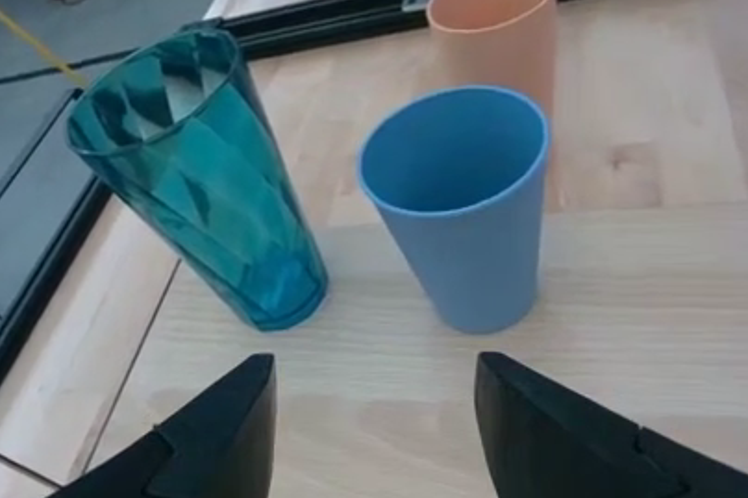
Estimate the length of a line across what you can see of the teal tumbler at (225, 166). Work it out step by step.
Actual size ≈ 15.3 cm
Edge pixels: (121, 63), (323, 264)
Size in the image = √((323 - 121)² + (264 - 63)²) = 285 px
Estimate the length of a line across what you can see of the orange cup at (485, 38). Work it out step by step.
Actual size ≈ 7.1 cm
Edge pixels: (434, 38), (554, 38)
Size in the image = 554 - 434 = 120 px
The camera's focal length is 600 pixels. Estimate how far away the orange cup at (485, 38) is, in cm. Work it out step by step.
Distance from the camera = focal length × actual size / size in the image = 600 × 7.1 / 120 = 35.5 cm
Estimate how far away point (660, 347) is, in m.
0.279
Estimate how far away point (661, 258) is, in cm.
30.8
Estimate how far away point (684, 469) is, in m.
0.064
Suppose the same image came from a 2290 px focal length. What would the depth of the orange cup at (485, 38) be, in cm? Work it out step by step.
Distance from the camera = focal length × actual size / size in the image = 2290 × 7.1 / 120 = 135.5 cm
